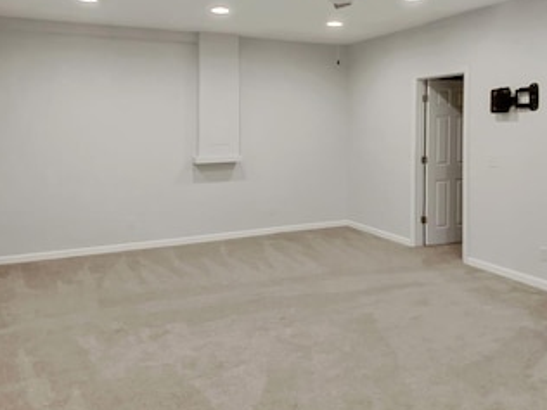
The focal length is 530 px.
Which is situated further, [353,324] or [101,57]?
[101,57]

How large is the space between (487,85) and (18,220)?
508 cm

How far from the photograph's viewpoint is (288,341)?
359cm

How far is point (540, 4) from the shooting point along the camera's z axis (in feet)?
14.4

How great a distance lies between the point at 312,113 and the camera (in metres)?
7.18

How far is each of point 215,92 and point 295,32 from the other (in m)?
1.21

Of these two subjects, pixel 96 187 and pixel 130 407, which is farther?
pixel 96 187

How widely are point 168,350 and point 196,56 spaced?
4002 mm

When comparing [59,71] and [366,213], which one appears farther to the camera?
[366,213]

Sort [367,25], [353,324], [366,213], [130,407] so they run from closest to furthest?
[130,407] < [353,324] < [367,25] < [366,213]

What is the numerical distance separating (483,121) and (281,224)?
121 inches

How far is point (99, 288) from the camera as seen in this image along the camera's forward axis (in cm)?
492

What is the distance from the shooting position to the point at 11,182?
229 inches

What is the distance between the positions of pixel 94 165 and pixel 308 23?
2892mm

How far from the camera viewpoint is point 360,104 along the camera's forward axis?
7069 mm

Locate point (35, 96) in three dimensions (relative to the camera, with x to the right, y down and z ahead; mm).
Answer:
(-2523, -1186, 5800)

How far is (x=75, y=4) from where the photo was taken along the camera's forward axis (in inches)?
195

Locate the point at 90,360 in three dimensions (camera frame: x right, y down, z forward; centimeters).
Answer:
(-110, 94, 341)

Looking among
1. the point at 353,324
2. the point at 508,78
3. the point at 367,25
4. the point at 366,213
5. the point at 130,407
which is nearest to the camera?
the point at 130,407

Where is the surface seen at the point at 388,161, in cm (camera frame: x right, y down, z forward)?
(148, -56, 661)

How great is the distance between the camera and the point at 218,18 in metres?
5.48

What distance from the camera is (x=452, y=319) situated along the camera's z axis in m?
3.90

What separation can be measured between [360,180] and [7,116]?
169 inches
